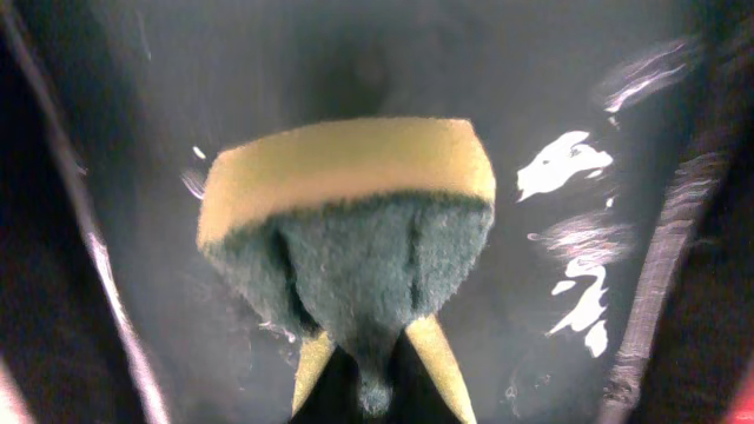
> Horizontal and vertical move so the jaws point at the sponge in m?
0.005 to the left / 0.039 up
